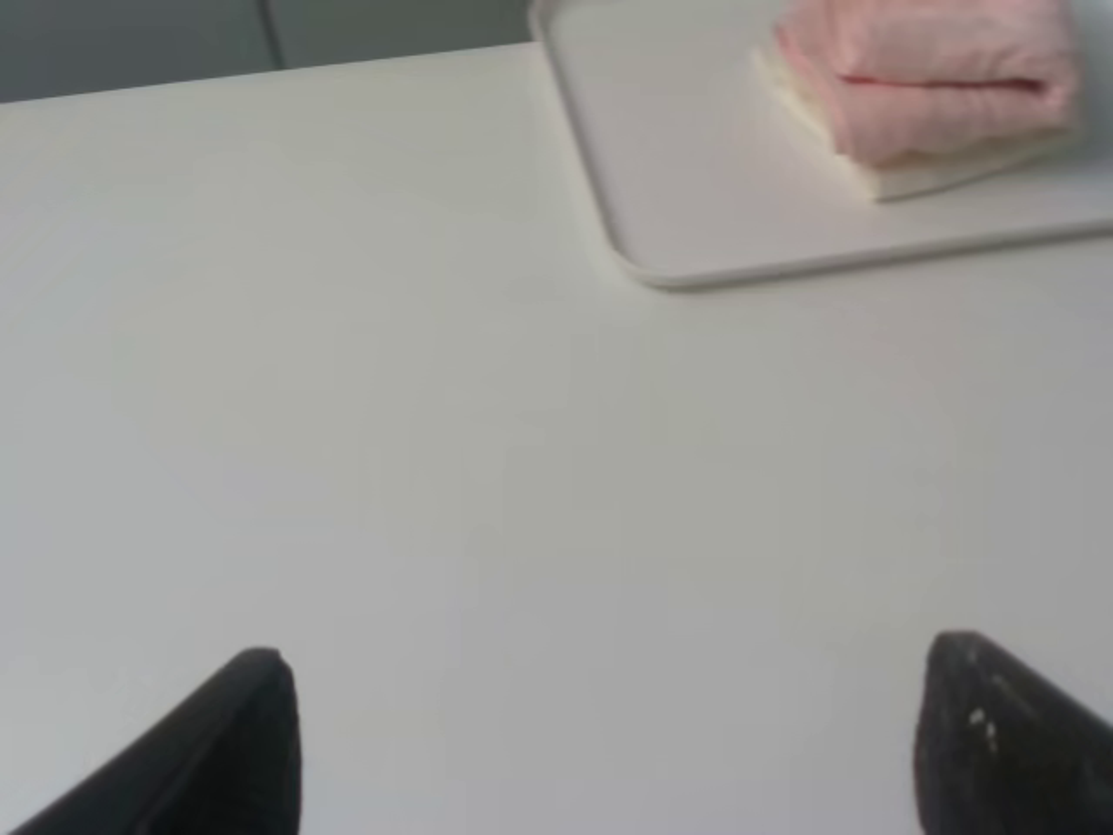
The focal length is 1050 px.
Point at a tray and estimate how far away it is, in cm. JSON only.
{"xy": [713, 190], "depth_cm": 58.9}
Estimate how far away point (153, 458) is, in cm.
46.7
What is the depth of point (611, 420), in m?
0.482
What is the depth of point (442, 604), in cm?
42.1
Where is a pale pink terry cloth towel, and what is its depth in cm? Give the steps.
Location: (906, 77)
Edges: (804, 82), (1079, 82)
Apparent span = 1079 - 804 = 275 px
Physical span ~ 14.1 cm
Depth = focal length * physical span / apparent span = 1050 * 14.1 / 275 = 53.8 cm
